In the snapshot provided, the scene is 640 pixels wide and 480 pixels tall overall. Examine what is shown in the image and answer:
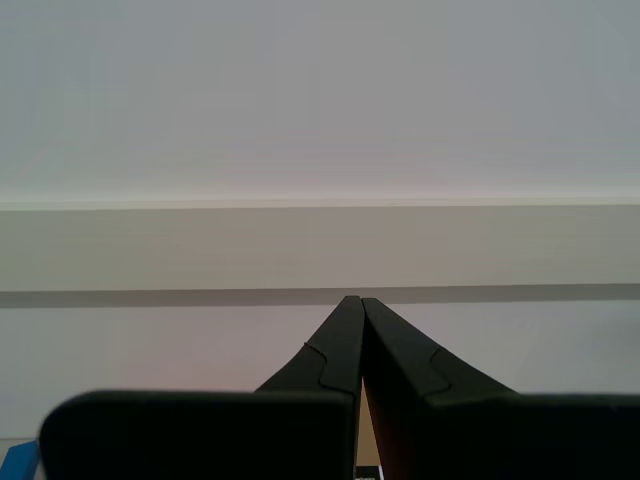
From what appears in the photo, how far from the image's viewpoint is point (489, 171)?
1.255 ft

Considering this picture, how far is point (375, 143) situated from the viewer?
1.270 ft

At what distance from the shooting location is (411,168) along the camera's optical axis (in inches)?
15.33

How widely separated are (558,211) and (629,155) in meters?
0.087

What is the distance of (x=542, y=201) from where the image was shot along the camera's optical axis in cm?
37.1

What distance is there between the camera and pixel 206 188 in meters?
0.404

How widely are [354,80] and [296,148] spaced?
8.4cm

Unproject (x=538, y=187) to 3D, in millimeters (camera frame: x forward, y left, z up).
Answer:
(374, -209, 50)

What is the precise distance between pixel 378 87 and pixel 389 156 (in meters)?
0.066

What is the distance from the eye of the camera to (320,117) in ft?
1.255

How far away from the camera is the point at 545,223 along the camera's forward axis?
1.207 ft

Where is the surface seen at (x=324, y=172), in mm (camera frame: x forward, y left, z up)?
(394, -5, 67)

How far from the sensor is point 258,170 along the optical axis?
1.304 ft

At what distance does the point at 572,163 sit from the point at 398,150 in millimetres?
165

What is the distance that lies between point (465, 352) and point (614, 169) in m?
0.224

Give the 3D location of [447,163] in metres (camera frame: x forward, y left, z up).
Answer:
(0.387, -0.126, 0.075)

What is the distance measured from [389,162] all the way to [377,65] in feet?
0.298

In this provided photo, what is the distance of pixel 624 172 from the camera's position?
1.213ft
